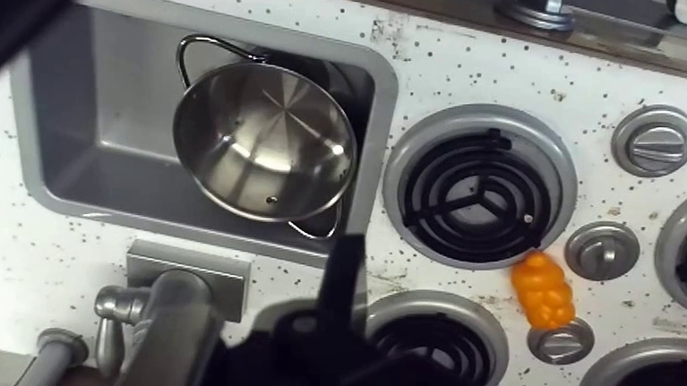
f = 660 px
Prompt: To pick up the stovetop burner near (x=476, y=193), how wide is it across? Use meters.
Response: 0.102 m

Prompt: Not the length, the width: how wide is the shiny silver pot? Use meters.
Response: 0.127 m

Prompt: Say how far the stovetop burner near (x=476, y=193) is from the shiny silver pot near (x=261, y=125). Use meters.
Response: 0.160 m

